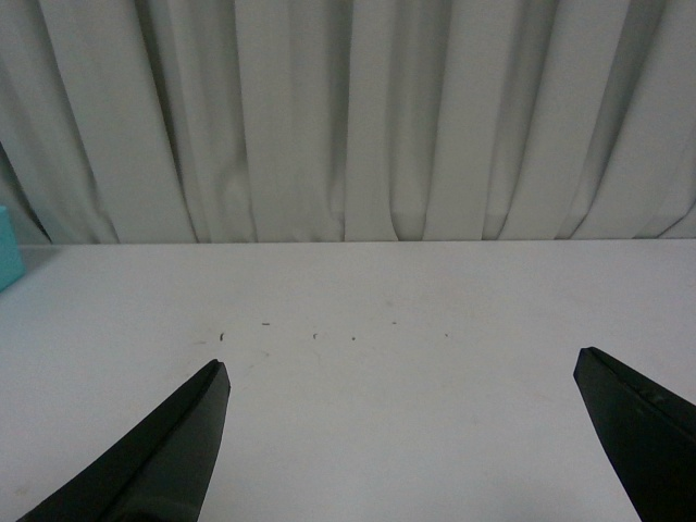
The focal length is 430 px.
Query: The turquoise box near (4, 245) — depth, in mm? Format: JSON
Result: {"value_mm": 580}
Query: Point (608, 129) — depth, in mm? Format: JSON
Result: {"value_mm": 582}
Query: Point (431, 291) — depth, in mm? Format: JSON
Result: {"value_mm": 593}
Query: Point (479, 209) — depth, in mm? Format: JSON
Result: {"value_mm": 618}
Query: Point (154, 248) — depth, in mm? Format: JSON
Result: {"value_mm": 690}
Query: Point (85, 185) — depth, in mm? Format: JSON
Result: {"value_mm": 618}
